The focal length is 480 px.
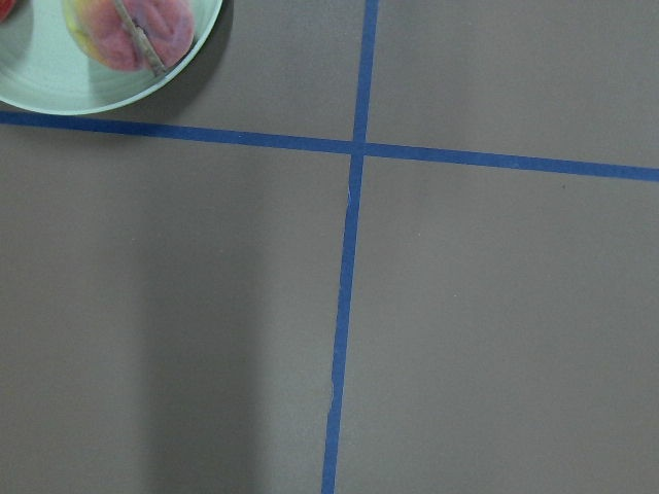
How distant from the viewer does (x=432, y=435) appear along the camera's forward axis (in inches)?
15.12

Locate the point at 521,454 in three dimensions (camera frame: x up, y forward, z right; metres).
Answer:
(-0.171, 0.387, 0.156)

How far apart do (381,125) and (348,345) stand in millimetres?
177

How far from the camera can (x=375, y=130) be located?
37.5cm

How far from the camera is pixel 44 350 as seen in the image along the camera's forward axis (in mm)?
372

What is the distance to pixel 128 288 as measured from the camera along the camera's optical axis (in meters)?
0.37

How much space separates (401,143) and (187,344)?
0.761 ft

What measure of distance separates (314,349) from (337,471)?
0.332 feet

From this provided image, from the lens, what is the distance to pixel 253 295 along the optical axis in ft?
1.24

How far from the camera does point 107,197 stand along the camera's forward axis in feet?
1.22

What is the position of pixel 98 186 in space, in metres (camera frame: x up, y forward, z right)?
(0.046, 0.370, -0.180)

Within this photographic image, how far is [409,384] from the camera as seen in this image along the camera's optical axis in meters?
0.38

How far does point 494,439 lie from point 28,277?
1.290 feet

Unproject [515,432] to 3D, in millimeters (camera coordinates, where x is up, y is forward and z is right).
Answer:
(-153, 386, 151)

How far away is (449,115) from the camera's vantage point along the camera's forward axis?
1.236 ft

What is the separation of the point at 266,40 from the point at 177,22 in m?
0.07

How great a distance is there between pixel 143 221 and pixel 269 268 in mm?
104

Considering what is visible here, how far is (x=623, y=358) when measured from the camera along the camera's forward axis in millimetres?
387
